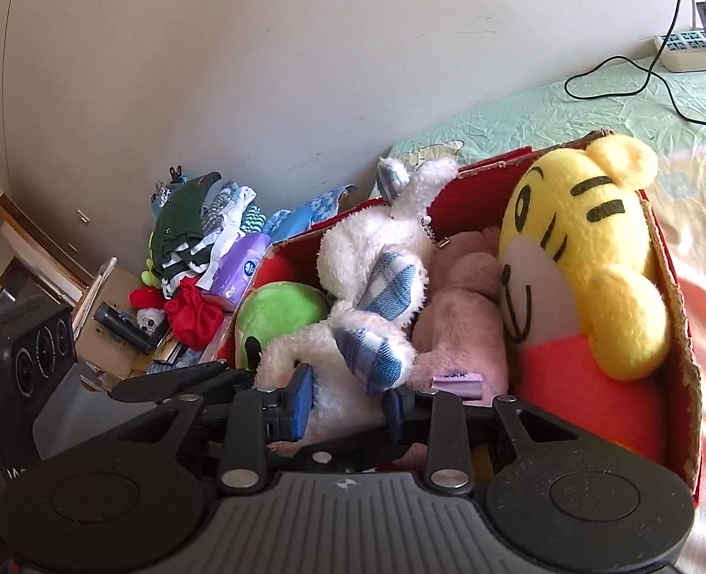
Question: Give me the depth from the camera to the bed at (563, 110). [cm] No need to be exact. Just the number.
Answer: 40

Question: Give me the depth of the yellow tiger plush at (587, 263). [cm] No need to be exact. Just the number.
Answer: 11

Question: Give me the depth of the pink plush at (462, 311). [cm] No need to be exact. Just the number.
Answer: 16

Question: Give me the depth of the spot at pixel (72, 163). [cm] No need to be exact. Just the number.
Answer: 103

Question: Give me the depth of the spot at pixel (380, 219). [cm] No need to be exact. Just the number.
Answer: 21

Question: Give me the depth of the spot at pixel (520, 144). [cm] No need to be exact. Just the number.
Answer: 41

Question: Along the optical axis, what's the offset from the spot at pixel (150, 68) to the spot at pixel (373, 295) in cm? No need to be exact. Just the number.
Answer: -50

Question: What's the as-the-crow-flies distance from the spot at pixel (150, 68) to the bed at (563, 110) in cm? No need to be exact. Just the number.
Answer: 87

